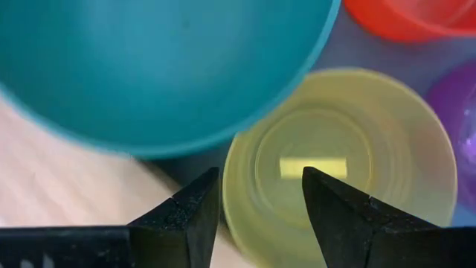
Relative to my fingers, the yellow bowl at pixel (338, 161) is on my right.
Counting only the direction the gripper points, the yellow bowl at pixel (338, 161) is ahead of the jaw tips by 3 centimeters.
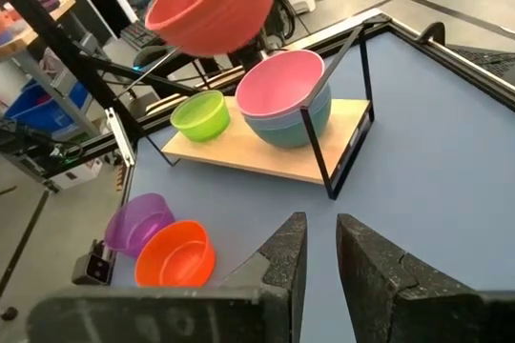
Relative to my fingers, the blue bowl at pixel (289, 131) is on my left.
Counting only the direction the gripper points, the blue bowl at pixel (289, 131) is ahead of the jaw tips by 35 centimeters.
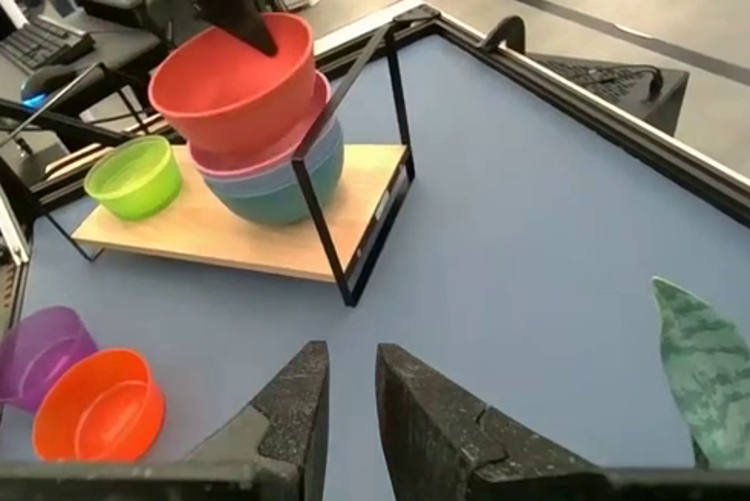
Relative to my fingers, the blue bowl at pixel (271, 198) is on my left.
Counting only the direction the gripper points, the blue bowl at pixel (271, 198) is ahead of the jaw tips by 35 centimeters.
